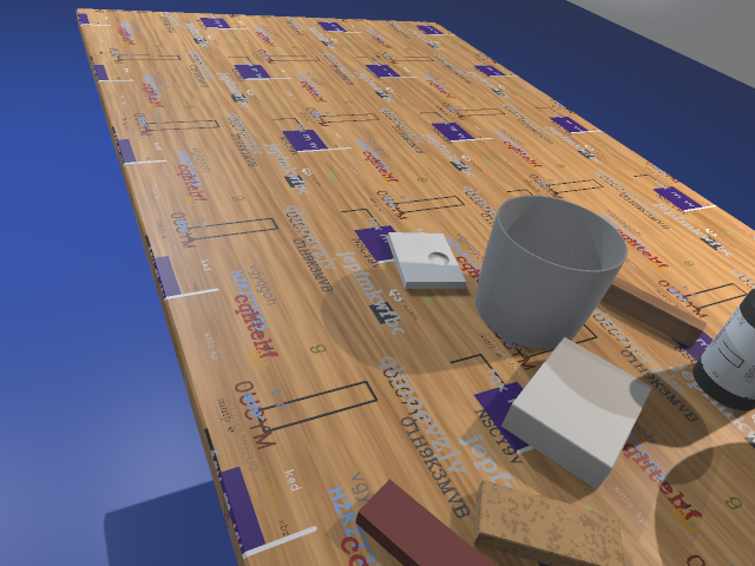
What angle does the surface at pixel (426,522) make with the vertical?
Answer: 90 degrees
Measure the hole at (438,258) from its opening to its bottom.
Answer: 3 millimeters
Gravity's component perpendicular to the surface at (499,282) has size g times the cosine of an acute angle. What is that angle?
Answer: 86 degrees
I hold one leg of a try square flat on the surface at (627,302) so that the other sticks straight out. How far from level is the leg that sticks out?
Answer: 0 degrees
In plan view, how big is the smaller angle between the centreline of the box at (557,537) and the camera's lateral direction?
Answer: 12 degrees
